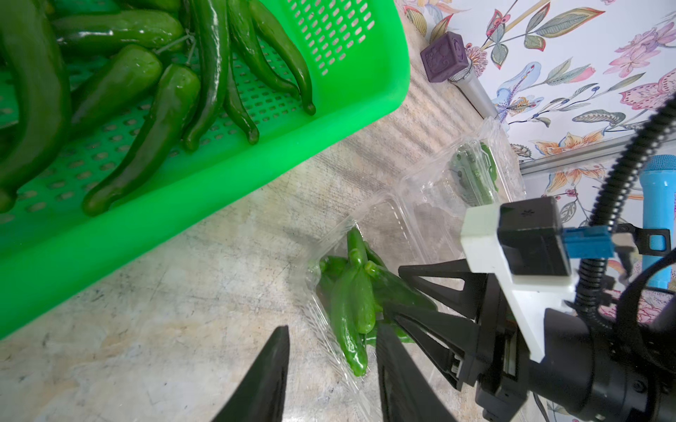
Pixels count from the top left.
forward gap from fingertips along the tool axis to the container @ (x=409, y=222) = 23 cm
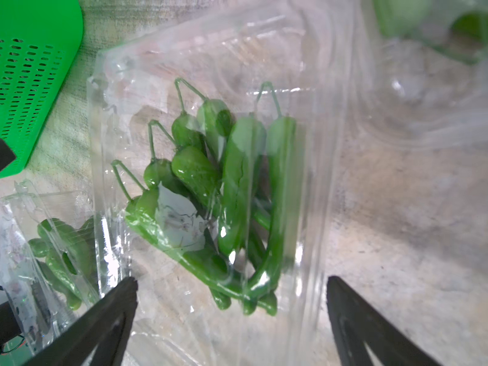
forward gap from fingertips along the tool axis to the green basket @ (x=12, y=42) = 14 cm
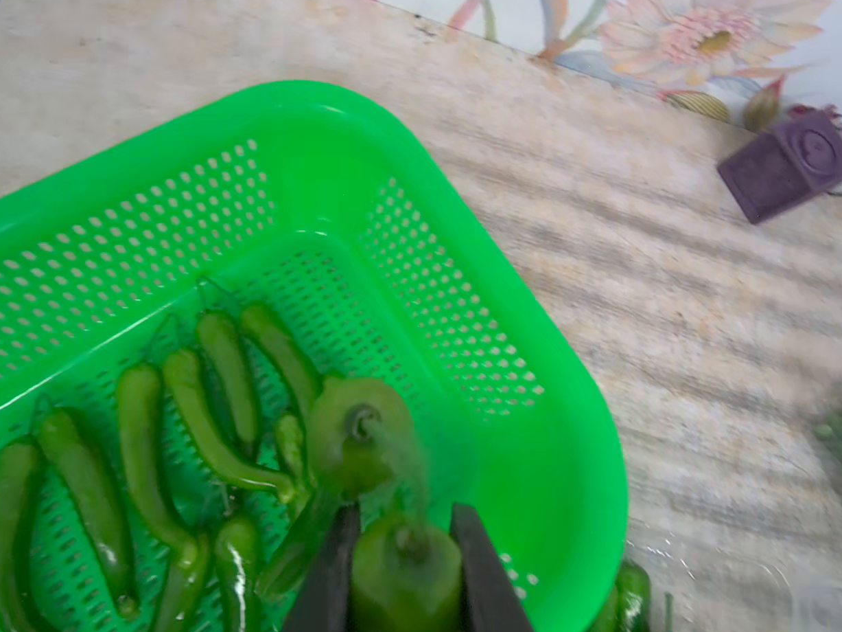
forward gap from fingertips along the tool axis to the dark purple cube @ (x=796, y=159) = 27 cm
